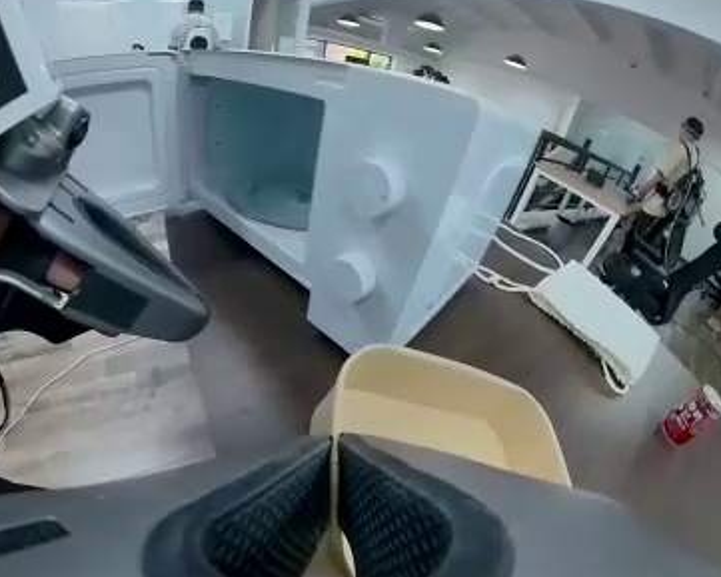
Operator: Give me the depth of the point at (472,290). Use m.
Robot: 0.464 meters
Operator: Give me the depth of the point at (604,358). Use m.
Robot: 0.393 meters
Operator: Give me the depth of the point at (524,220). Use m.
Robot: 2.767 meters
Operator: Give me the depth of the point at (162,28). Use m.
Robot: 2.872 meters
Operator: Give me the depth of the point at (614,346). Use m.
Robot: 0.402 meters
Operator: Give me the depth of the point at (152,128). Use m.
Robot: 0.356 meters
